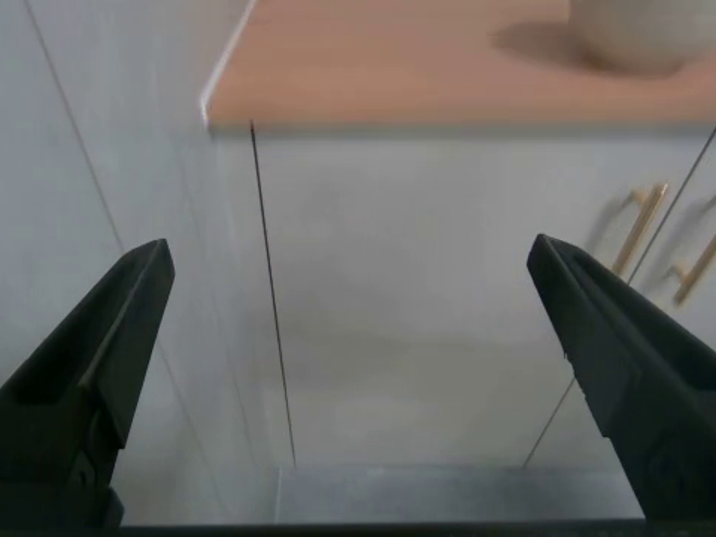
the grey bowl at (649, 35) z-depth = 394 millimetres
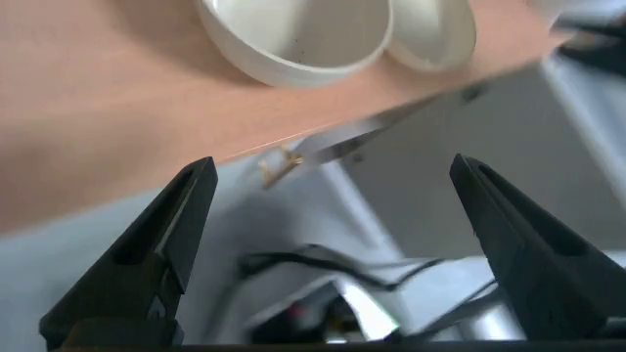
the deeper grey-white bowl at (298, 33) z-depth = 276 millimetres
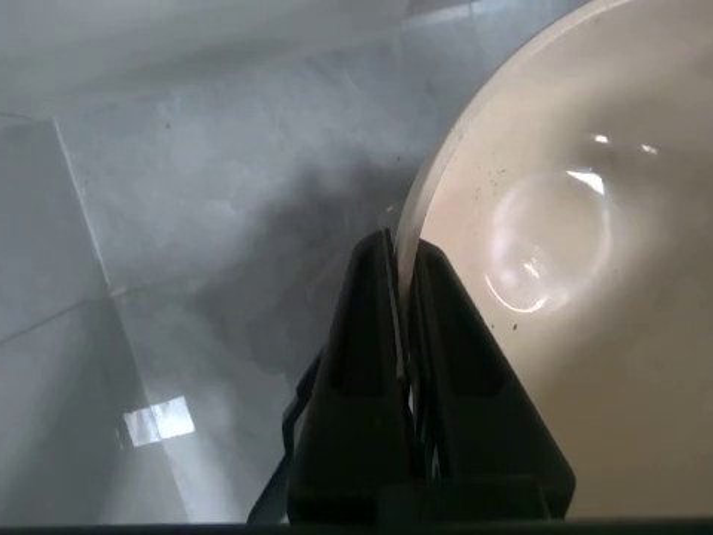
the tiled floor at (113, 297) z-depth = 645 millimetres
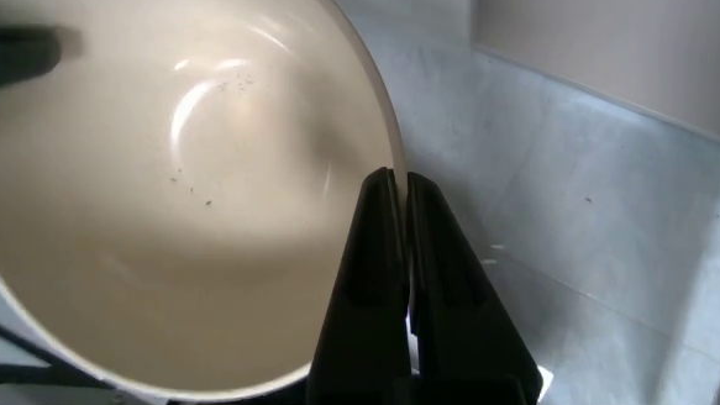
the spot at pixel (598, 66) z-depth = 454 millimetres
